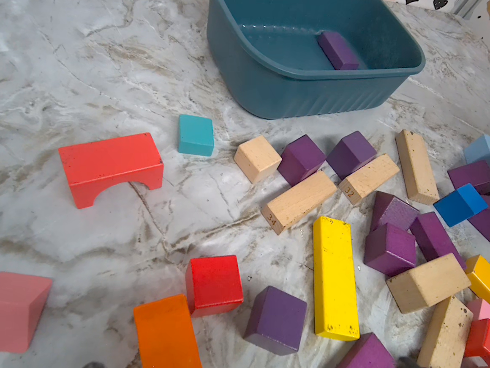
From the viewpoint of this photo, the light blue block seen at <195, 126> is 237 mm away.
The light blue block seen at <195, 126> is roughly 27 mm across.
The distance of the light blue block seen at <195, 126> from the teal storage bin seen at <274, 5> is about 214 mm.
